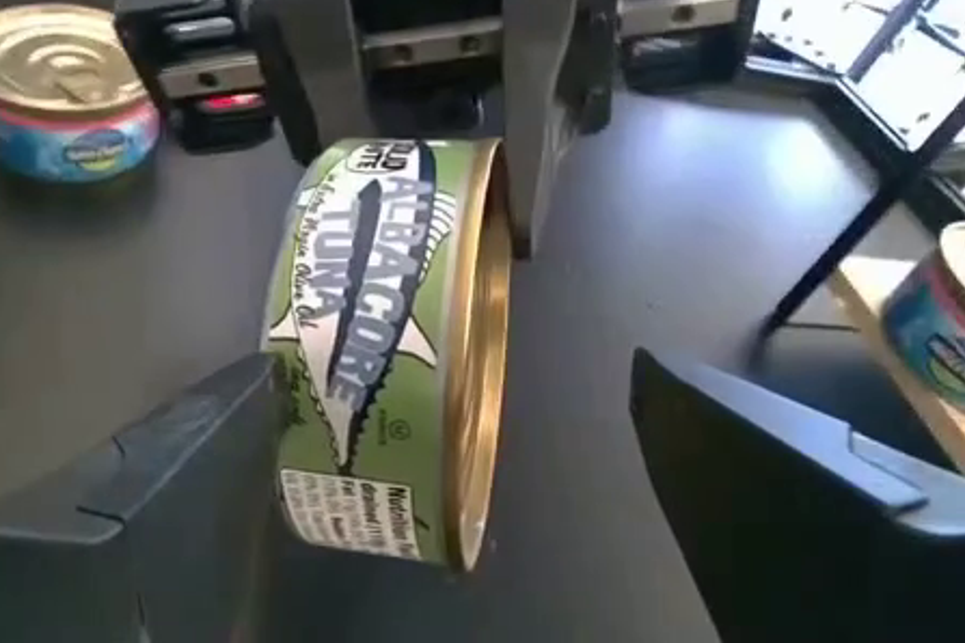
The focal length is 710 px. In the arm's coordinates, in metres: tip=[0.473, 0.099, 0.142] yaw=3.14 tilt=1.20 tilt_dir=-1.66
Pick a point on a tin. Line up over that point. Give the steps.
Tin: pixel (391, 352)
Going straight down, the gripper lands at: (471, 376)
Offset right in the picture ≈ -0.014 m
Offset up in the picture ≈ -0.001 m
Picture right, in the arm's axes = (cos(yaw), sin(yaw)) = (cos(3.14), sin(3.14)) = (-1.000, 0.002)
Picture up, in the arm's axes = (-sin(yaw), cos(yaw)) = (-0.002, -1.000)
Move = offset right × picture right + offset up × picture up = -0.014 × (-1.000, 0.002) + (-0.001) × (-0.002, -1.000) = (0.014, 0.001) m
Target = tip + move = (0.473, 0.099) + (0.014, 0.001) = (0.487, 0.100) m
Length of the move = √(0.014² + 0.001²) = 0.014 m
Lined up to begin with (within 0.02 m)? 0.014 < 0.02, so yes
